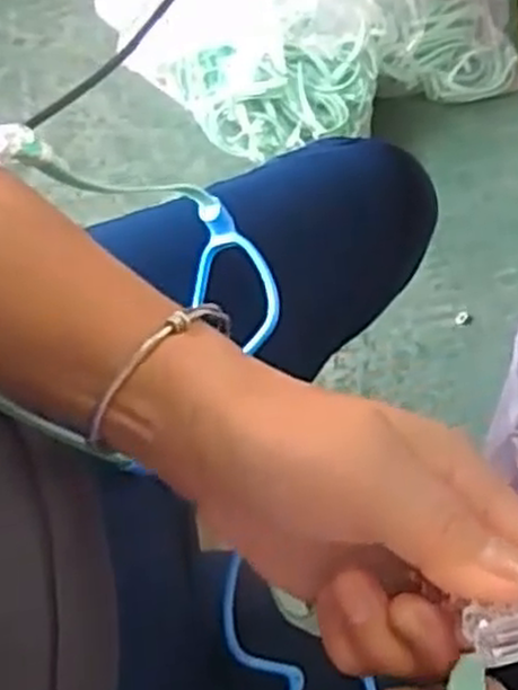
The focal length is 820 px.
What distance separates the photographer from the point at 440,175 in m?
1.106

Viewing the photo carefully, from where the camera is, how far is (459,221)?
1.089 metres

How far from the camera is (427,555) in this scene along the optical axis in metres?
0.231

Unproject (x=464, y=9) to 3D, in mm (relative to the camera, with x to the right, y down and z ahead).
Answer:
(295, -485, 1101)

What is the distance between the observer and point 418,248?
0.599 m

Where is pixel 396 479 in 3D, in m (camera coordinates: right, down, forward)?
(0.040, 0.036, 0.236)

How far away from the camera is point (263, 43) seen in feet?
3.603

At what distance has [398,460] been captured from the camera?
0.239m

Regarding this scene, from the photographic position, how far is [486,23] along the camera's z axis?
3.620ft

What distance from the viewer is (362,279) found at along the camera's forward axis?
1.913 ft

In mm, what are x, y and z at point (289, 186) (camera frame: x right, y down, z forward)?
(23, -112, 570)

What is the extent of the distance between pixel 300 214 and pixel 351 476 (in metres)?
0.348

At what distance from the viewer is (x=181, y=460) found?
0.279 meters
